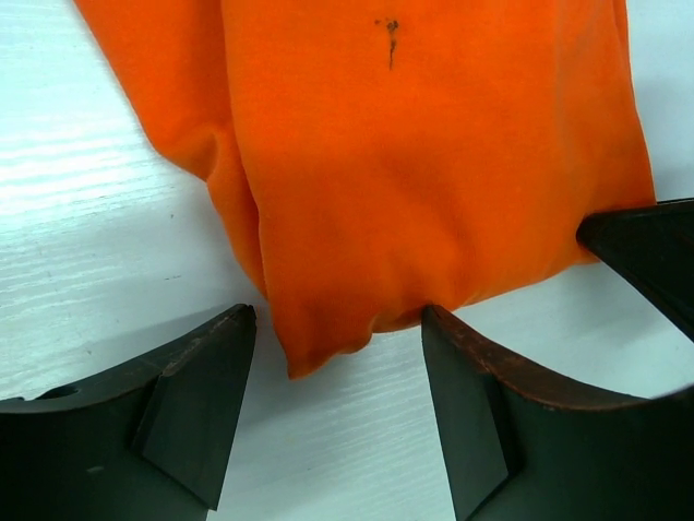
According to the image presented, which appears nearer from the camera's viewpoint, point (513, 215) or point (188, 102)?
point (188, 102)

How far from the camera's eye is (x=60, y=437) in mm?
55

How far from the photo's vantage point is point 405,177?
0.141m

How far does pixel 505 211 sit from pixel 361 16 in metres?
0.081

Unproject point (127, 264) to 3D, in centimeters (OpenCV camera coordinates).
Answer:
(-7.0, 0.1, 13.5)

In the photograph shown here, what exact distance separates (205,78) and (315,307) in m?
0.079

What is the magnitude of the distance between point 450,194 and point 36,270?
13.2cm

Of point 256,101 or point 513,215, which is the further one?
point 513,215

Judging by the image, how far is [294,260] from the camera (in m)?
0.130

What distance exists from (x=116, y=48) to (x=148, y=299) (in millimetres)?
76

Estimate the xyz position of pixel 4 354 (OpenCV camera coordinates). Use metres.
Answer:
(-0.102, 0.028, 0.126)

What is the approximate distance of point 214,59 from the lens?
0.437ft

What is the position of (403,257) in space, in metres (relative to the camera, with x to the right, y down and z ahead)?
(0.019, -0.001, 0.142)

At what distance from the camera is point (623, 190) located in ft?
0.613

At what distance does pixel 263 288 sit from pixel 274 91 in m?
0.062

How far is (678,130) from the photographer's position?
8.71 inches

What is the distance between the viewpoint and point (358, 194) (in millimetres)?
135

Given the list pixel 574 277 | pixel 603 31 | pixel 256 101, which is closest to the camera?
pixel 256 101

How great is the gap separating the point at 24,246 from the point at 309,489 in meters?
0.131

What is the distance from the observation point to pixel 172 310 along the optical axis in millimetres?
142

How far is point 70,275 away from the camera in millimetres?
130

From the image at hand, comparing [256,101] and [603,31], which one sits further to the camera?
[603,31]

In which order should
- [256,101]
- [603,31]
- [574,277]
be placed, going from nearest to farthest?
[256,101] < [603,31] < [574,277]
